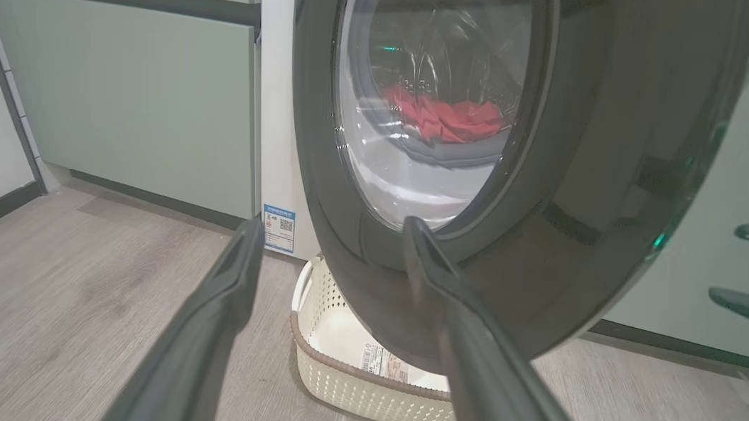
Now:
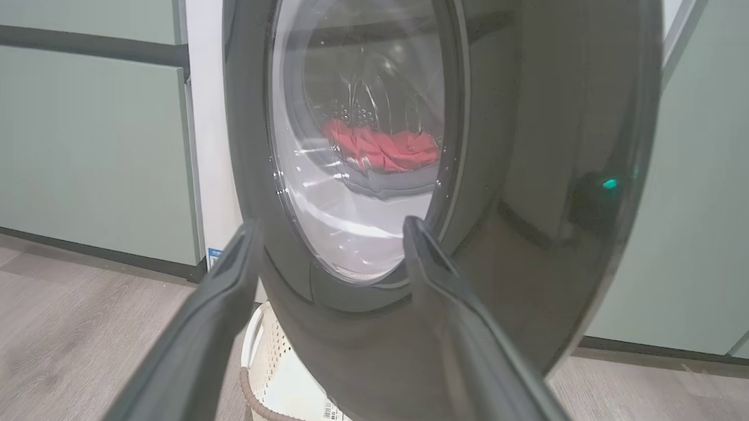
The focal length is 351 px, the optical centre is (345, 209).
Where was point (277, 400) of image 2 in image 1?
[318, 349]
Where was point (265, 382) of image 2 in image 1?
[311, 327]
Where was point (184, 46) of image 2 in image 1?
[257, 5]
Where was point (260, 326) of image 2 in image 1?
[309, 278]
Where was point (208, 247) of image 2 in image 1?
[264, 202]
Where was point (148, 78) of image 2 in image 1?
[221, 35]
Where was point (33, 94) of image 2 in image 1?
[116, 48]
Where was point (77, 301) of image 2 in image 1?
[144, 243]
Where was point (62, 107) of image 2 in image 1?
[141, 61]
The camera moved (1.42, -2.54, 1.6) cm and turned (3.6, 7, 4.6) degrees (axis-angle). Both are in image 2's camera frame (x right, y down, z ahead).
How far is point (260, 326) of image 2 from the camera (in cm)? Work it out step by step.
Same point in image 1: (309, 278)
Lens distortion: small
Without the rotation = (309, 278) rotated by (-3.6, -7, -4.6) degrees = (271, 307)
Shift in y = 307 − 326 = -19 px
Pixels from centre = 307 − 209 = 98 px
Depth = (focal length × move down − pixels from centre × move ahead) / shift = (351 × (-2.54) − 98 × 1.6) / (-19) = (-891.54 − 156.8) / (-19) = -1048.34 / (-19) = 55.2 cm
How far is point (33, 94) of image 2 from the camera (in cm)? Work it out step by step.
Same point in image 1: (116, 48)
Lens distortion: too large to triangulate
Depth ≈ 58.2 cm
